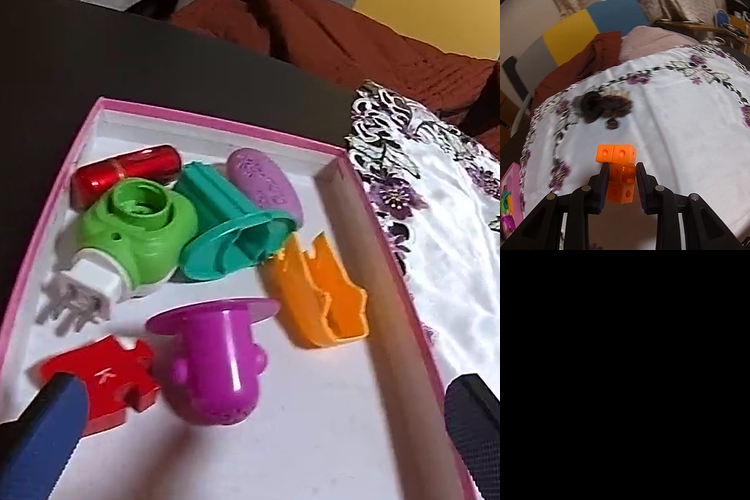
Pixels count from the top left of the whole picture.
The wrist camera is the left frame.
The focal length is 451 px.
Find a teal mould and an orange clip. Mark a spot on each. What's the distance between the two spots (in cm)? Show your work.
Teal mould: at (229, 229), depth ≈ 21.3 cm
Orange clip: at (320, 294), depth ≈ 22.0 cm
Offset across the image ≈ 5.5 cm
Depth offset = 22.0 − 21.3 = 0.7 cm
Distance = √(offset across the image² + depth offset²) = √(5.5² + 0.7²) = 5.5 cm
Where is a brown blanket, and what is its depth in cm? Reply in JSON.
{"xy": [341, 43], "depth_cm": 72.9}
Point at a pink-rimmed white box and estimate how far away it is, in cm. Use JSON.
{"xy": [415, 312], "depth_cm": 22.5}
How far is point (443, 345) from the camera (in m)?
0.26
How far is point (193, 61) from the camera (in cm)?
42.5
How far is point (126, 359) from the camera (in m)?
0.17
